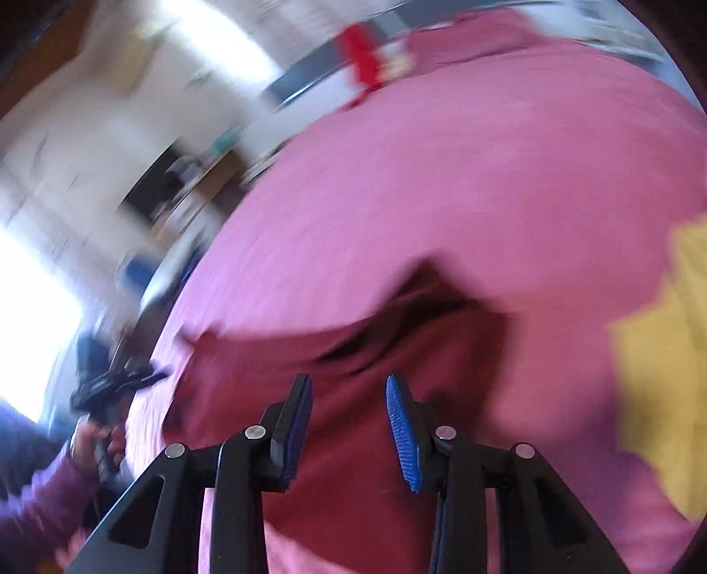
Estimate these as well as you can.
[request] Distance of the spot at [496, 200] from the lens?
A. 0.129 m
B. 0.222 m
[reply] B.
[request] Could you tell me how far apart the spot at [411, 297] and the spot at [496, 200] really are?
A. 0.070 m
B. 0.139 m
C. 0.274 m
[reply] B.
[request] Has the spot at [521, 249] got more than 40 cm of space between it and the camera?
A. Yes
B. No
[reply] B.
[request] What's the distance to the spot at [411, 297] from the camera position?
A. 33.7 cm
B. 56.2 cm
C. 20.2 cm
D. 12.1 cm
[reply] C.
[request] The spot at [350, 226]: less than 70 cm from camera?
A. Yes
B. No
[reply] A.
